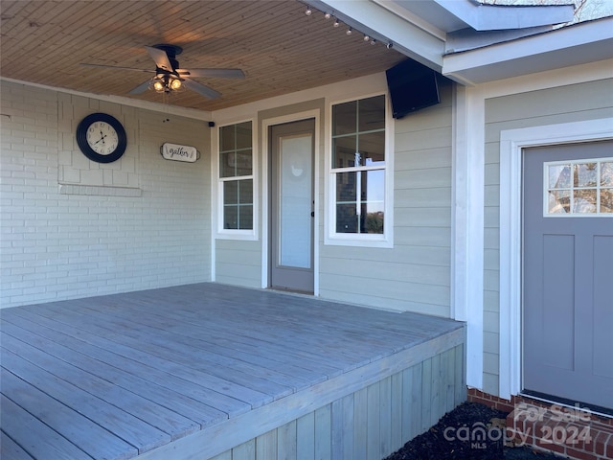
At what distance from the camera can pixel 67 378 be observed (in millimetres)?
2385

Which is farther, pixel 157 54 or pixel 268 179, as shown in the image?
pixel 268 179

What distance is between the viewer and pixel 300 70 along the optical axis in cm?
423

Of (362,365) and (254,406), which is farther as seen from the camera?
(362,365)

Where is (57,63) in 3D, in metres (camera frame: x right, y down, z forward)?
(-2.26, -1.51, 3.94)

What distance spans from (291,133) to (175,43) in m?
1.87

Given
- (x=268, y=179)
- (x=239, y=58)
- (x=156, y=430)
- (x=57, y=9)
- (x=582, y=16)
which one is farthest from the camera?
(x=582, y=16)

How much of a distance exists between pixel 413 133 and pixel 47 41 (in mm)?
3165

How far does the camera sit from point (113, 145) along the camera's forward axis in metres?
5.02

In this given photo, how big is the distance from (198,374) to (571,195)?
2830 mm

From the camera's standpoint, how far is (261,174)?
5.37 m

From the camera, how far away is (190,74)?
3.58 meters

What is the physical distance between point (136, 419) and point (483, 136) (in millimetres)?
3152

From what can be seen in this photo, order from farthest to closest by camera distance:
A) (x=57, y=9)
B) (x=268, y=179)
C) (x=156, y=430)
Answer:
(x=268, y=179) → (x=57, y=9) → (x=156, y=430)

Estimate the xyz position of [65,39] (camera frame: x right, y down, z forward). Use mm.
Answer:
(-1919, -1515, 3449)

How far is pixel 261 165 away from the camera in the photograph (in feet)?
17.6

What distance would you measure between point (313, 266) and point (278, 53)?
7.47ft

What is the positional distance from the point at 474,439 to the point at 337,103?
10.9 feet

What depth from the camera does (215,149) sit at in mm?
6016

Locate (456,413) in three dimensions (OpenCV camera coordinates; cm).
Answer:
(117, 143, 337)

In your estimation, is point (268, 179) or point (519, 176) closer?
point (519, 176)

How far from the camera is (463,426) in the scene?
3.18 m

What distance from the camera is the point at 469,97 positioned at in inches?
141
